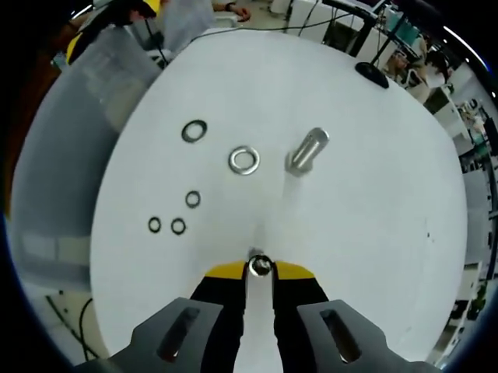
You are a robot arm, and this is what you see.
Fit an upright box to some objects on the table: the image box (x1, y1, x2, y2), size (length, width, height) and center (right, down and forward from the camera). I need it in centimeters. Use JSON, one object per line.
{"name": "silver metal bolt", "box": [286, 127, 329, 177], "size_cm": [2.7, 1.9, 6.7], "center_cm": [5.4, -3.0, 15.3]}

